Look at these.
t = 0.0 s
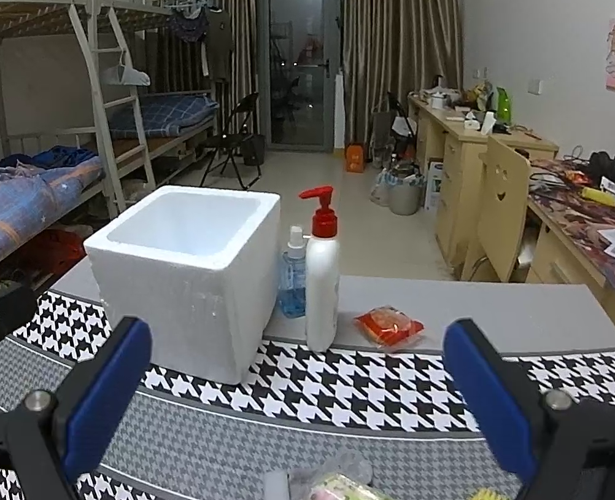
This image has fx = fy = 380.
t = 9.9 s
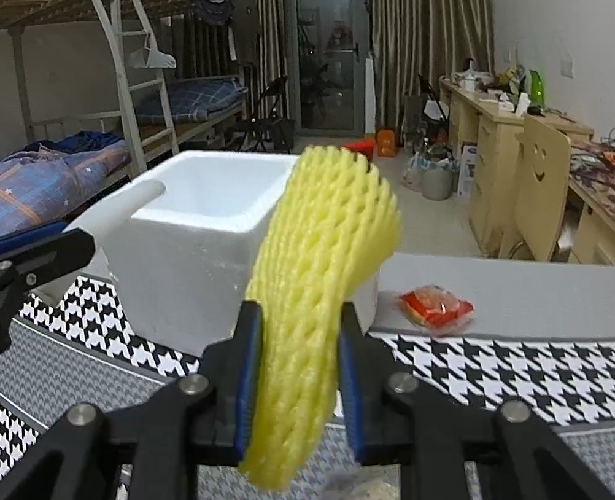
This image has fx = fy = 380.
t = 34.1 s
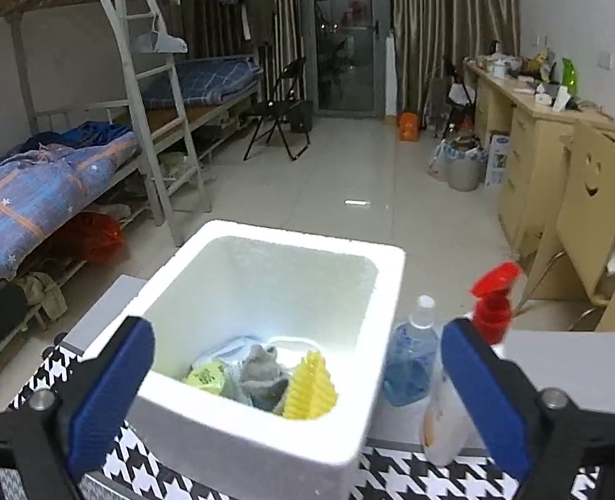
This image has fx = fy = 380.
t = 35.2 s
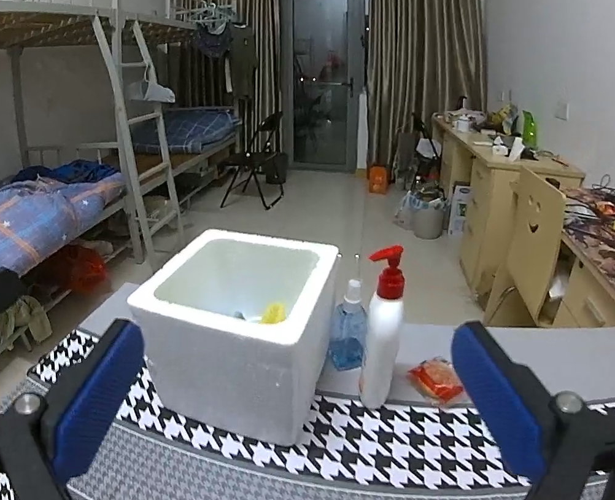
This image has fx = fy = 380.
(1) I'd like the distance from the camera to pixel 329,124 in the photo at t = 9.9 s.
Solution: Around 388.1cm.
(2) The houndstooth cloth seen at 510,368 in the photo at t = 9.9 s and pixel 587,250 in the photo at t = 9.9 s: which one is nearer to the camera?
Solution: The houndstooth cloth seen at 510,368 in the photo at t = 9.9 s.
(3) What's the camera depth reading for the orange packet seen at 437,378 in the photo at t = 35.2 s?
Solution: Around 42.9cm.
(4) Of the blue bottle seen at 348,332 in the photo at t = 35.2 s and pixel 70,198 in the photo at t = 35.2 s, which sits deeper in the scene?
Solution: Pixel 70,198 in the photo at t = 35.2 s.
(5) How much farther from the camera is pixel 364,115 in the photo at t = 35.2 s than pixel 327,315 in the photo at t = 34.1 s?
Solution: 336.4cm.
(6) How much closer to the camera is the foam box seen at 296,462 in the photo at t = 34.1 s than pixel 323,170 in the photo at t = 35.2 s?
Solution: 387.6cm.
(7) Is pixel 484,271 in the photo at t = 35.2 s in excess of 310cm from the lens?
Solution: No.
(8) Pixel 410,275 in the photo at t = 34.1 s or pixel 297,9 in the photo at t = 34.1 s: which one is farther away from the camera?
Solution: Pixel 297,9 in the photo at t = 34.1 s.
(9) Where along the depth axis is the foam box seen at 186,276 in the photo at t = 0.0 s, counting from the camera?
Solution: Around 32.7cm.
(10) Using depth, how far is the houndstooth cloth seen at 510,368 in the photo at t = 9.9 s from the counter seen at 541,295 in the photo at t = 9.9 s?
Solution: Around 15.0cm.
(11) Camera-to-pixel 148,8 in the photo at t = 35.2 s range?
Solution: Around 303.7cm.
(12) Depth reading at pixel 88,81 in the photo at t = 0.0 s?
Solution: Around 270.1cm.
